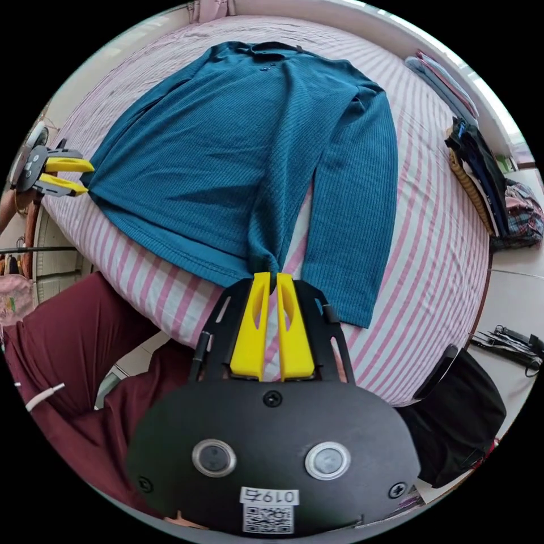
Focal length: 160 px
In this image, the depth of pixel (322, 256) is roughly 8 inches.
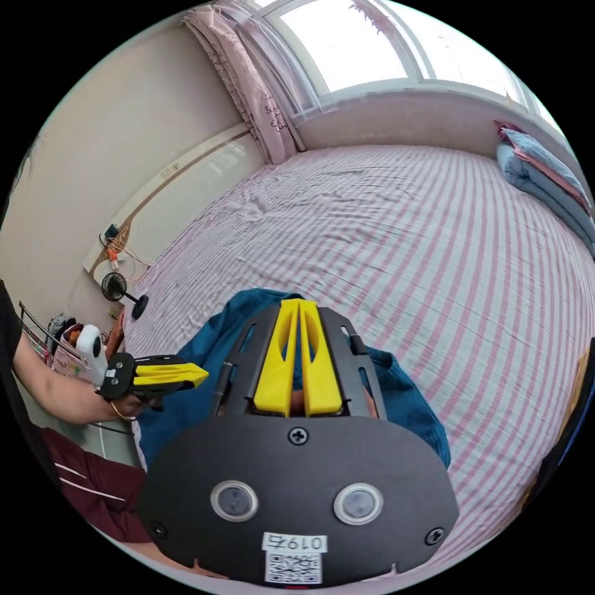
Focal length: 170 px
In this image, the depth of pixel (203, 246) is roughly 36 inches.
